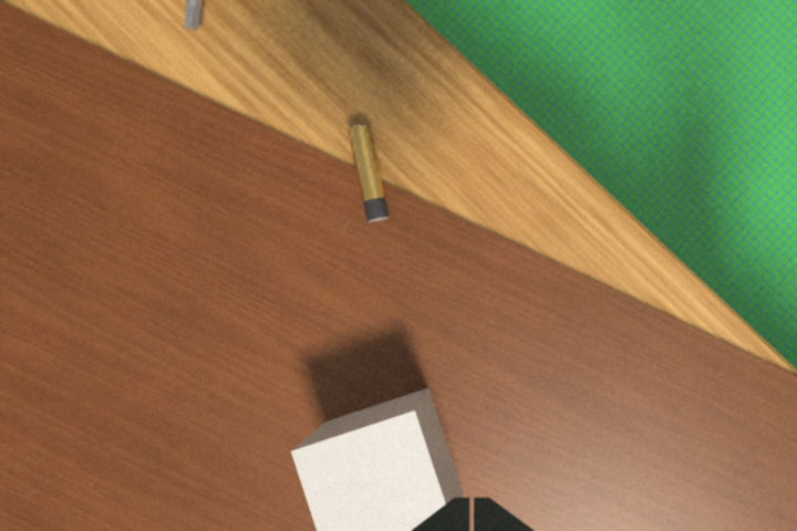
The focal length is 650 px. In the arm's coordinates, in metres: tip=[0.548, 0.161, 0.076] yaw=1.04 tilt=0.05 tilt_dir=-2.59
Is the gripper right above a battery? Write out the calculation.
Battery: at (368, 173)
Spot straight below the gripper: (485, 387)
Error right in the image: about -0.053 m
Error up in the image: about 0.100 m
Image right, in the arm's axes = (cos(yaw), sin(yaw)) = (cos(1.04), sin(1.04)) = (0.506, 0.862)
Image up, in the arm's axes = (-sin(yaw), cos(yaw)) = (-0.862, 0.506)
Move = error right * image right + error up * image up = -0.053 * (0.506, 0.862) + 0.100 * (-0.862, 0.506) = (-0.113, 0.005) m
Goal = tip + move = (0.548, 0.161) + (-0.113, 0.005) = (0.435, 0.166) m
Distance to move = sqrt((-0.113)^2 + 0.005^2) = 0.113 m
Lined up (within 0.02 m)? 0.113 >= 0.02, so no
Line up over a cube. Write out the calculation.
Cube: at (378, 467)
Spot straight below the gripper: (485, 387)
Error right in the image: about -0.042 m
Error up in the image: about -0.022 m
Image right, in the arm's axes = (cos(yaw), sin(yaw)) = (cos(1.04), sin(1.04)) = (0.506, 0.862)
Image up, in the arm's axes = (-sin(yaw), cos(yaw)) = (-0.862, 0.506)
Move = error right * image right + error up * image up = -0.042 * (0.506, 0.862) + (-0.022) * (-0.862, 0.506) = (-0.002, -0.047) m
Goal = tip + move = (0.548, 0.161) + (-0.002, -0.047) = (0.546, 0.114) m
Distance to move = sqrt((-0.002)^2 + (-0.047)^2) = 0.047 m
Lined up before the move (within 0.02 m)? 0.047 >= 0.02, so no
